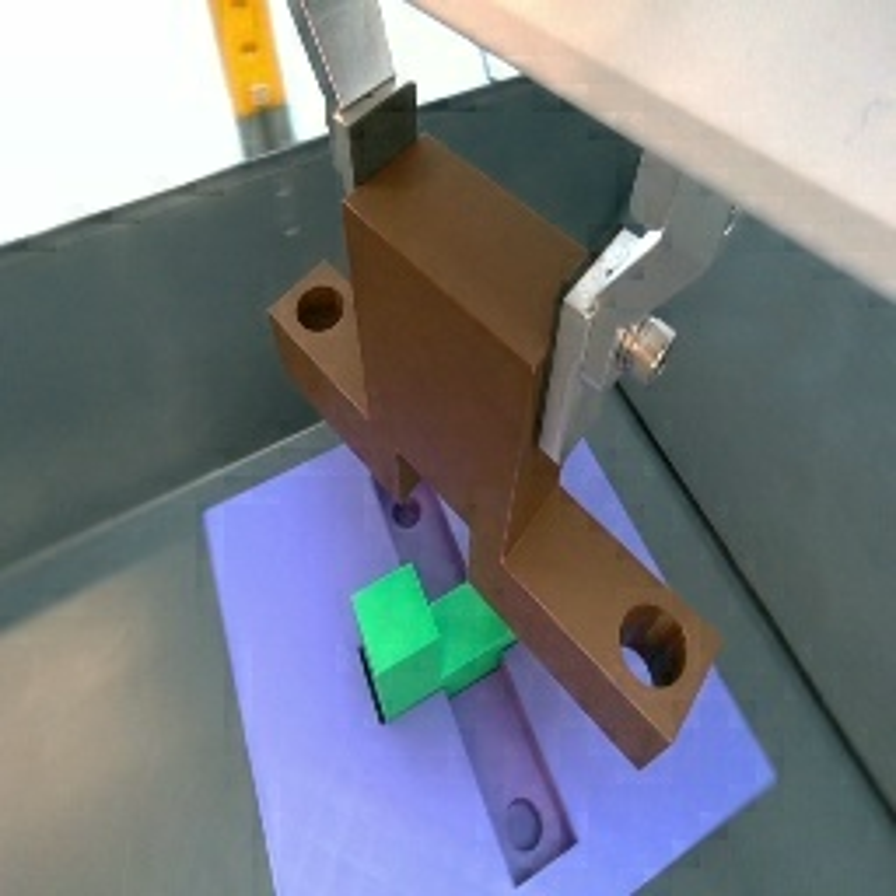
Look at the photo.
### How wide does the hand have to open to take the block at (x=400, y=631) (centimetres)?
3.2 centimetres or so.

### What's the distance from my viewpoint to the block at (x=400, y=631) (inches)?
Somewhere near 9.3 inches.

